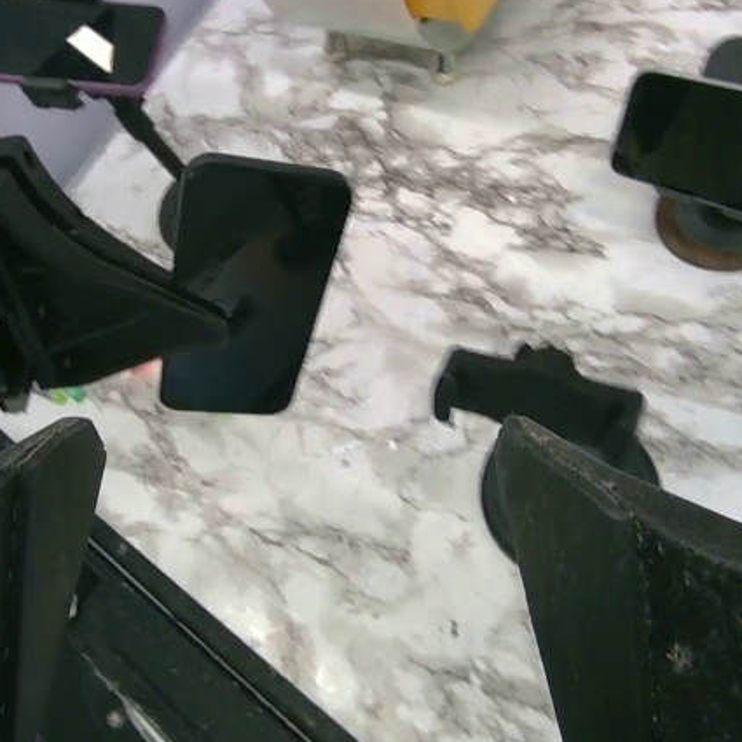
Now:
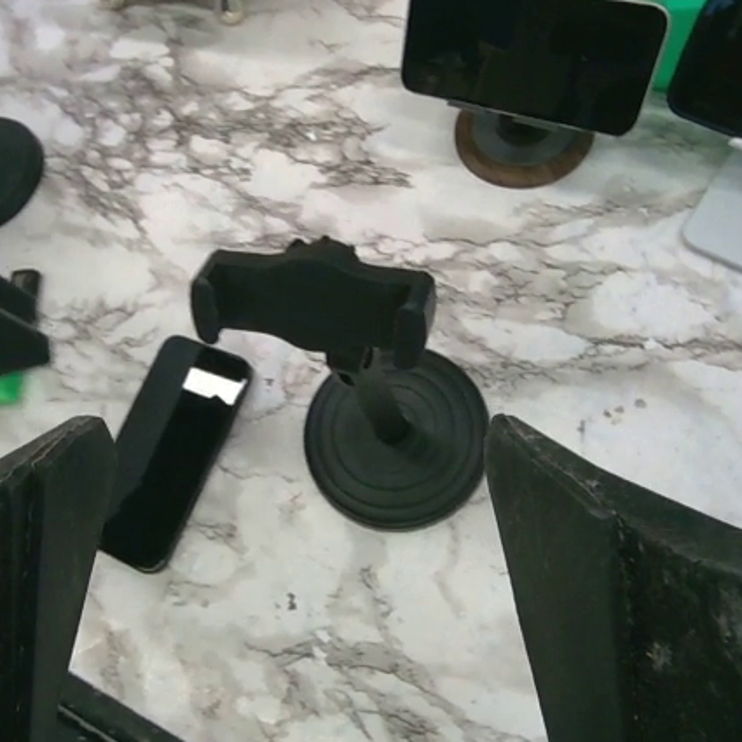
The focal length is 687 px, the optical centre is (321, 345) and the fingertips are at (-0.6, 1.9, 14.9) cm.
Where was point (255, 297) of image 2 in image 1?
[482, 388]
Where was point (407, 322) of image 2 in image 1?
[618, 435]
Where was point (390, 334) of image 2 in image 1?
[599, 438]
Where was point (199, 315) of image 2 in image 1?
[439, 399]
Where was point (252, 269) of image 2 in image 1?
[490, 378]
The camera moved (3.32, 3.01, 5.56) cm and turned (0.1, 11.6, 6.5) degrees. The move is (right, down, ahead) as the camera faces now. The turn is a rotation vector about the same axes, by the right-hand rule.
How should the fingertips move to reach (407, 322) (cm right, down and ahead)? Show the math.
Same point in image 1: (618, 435)
Lens distortion: small
Without the rotation = (618, 435) rotated by (-0.1, -11.6, -6.5) degrees = (472, 406)
Parallax in y = 406 - 322 = 84 px
Pixels from centre = 406 - 345 = 61 px
Depth = (focal length × move down - pixels from centre × move ahead) / parallax = (687 × 3.01 - 61 × 5.56) / 84 = (2067.87 - 339.16) / 84 = 1728.71 / 84 = 20.6 cm
Right of the camera = (x - centre x) × depth / focal length = (407 - 321) × 20.6 / 687 = 2.6 cm
Down from the camera = (y - centre y) × depth / focal length = (322 - 345) × 20.6 / 687 = -0.7 cm
Offset = (right, down, depth) - fingertips = (2.6, -0.7, 20.6) - (-0.6, 1.9, 14.9) = (3.2, -2.6, 5.7) cm
Between the fingers? no
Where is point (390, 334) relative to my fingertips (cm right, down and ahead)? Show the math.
Same point in image 1: (599, 438)
Lens distortion: small
Without the rotation = (599, 438) rotated by (-0.1, -11.6, -6.5) degrees = (456, 411)
Parallax in y = 411 - 334 = 77 px
Pixels from centre = 411 - 345 = 66 px
Depth = (focal length × move down - pixels from centre × move ahead) / parallax = (687 × 3.01 - 66 × 5.56) / 77 = (2067.87 - 366.96) / 77 = 1700.91 / 77 = 22.1 cm
Right of the camera = (x - centre x) × depth / focal length = (390 - 321) × 22.1 / 687 = 2.2 cm
Down from the camera = (y - centre y) × depth / focal length = (334 - 345) × 22.1 / 687 = -0.4 cm
Offset = (right, down, depth) - fingertips = (2.2, -0.4, 22.1) - (-0.6, 1.9, 14.9) = (2.8, -2.3, 7.2) cm
Between the fingers? no
